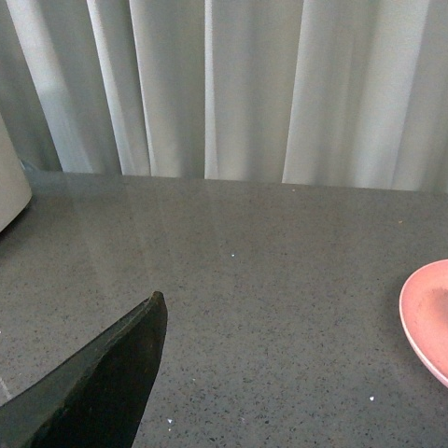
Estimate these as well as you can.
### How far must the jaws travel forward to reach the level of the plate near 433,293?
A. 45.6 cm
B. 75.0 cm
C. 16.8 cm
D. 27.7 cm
D

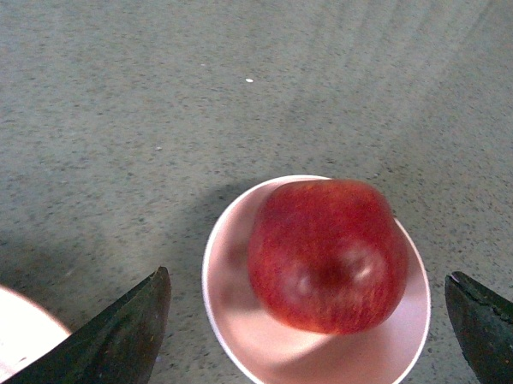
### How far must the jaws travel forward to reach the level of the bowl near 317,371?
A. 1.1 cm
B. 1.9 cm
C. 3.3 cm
C

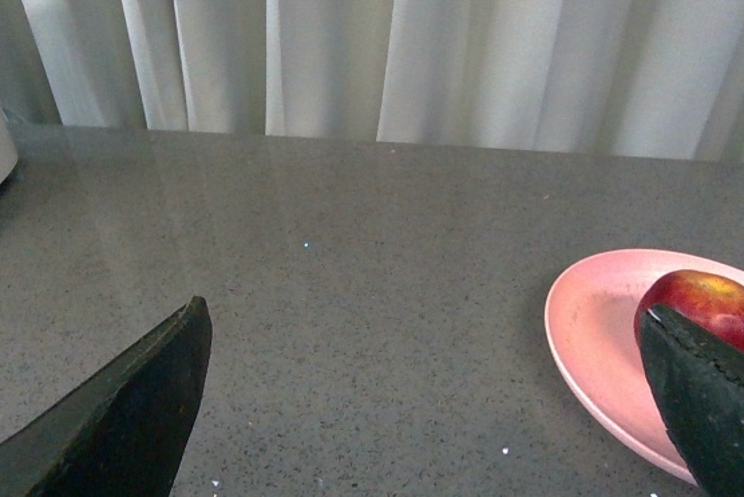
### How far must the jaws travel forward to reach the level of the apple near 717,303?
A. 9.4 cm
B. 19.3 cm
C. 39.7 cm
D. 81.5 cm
B

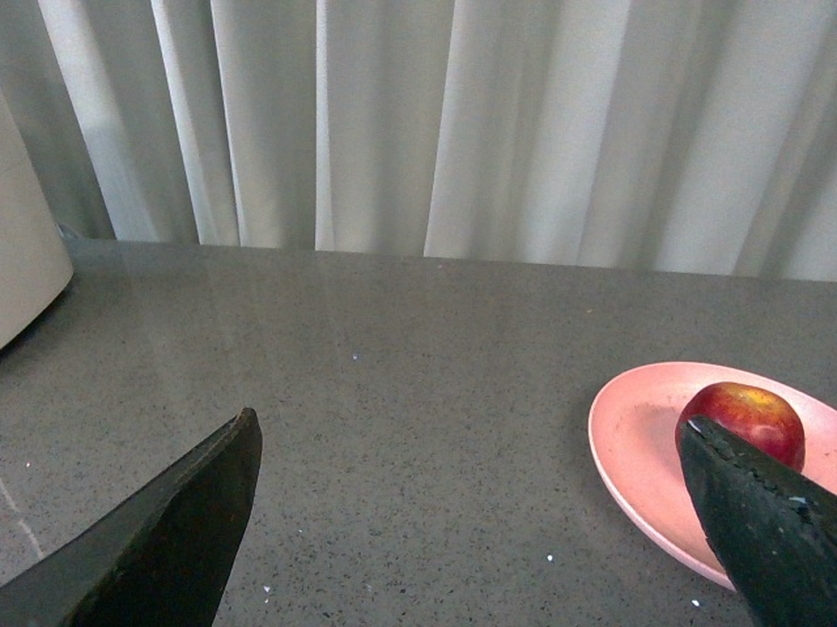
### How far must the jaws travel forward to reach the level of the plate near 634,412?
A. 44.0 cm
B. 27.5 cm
B

